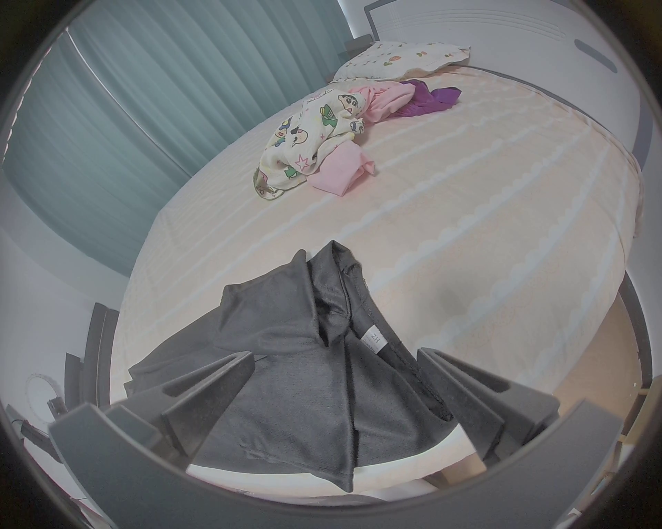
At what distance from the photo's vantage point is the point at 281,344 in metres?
0.160

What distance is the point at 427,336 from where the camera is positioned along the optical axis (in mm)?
134

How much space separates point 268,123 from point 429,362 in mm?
1104

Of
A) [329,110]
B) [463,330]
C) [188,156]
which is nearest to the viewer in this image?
[463,330]

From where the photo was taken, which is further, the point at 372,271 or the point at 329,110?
the point at 329,110

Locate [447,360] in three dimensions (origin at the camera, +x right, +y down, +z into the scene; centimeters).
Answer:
(5.5, 4.5, 6.9)

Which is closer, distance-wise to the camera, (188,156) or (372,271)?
(372,271)

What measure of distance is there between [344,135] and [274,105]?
52.52 inches

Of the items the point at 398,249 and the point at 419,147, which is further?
the point at 419,147

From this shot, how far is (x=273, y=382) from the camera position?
14.9 cm

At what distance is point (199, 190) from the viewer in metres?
0.636

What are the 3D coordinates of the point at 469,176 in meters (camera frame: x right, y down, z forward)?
(0.186, -0.118, 0.187)

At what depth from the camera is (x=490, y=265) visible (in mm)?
136

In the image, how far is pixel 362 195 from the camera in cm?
23.9

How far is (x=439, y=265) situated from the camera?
0.158m

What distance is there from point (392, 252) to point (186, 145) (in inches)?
65.64

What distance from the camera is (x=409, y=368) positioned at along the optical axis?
0.405 feet

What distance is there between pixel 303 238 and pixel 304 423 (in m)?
0.211

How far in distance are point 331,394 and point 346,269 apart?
12.0 cm

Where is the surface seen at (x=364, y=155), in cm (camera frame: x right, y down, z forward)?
(4.8, -15.1, 22.2)

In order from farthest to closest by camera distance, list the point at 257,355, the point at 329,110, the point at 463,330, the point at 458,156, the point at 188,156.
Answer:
1. the point at 188,156
2. the point at 329,110
3. the point at 458,156
4. the point at 257,355
5. the point at 463,330

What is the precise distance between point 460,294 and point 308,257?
17.2cm

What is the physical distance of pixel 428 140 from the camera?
24.9 centimetres
